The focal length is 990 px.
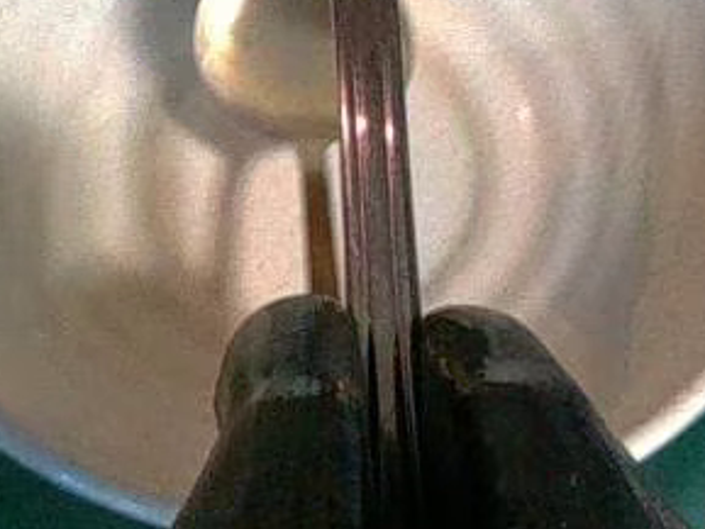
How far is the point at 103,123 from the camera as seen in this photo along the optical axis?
17.8 centimetres

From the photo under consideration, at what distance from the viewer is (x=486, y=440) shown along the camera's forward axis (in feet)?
0.234

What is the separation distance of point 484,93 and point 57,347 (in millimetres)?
88

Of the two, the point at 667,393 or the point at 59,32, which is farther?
the point at 59,32

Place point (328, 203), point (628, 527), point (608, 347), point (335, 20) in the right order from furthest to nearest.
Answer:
point (328, 203), point (608, 347), point (335, 20), point (628, 527)

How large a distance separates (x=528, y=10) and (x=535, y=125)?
0.021 metres

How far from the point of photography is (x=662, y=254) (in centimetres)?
15.4

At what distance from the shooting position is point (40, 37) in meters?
0.169

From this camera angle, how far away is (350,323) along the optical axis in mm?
90

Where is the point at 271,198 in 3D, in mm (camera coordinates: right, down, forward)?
(-15, -12, 182)

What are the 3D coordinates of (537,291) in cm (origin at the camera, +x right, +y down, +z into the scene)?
(3.1, 0.5, 16.9)

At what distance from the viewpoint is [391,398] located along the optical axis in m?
0.090

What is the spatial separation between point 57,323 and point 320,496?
0.338ft

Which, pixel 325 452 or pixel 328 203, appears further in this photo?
pixel 328 203

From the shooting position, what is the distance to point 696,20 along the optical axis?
0.156 m

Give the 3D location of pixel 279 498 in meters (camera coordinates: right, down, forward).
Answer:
(-0.005, 0.015, 0.065)

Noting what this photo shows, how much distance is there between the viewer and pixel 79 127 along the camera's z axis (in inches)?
6.91

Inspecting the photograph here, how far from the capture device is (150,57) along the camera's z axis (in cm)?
18.1

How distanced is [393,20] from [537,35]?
0.224 ft

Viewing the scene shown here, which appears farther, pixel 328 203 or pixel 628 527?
pixel 328 203

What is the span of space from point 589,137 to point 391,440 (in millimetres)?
99

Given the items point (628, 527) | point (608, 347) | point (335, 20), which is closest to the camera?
point (628, 527)
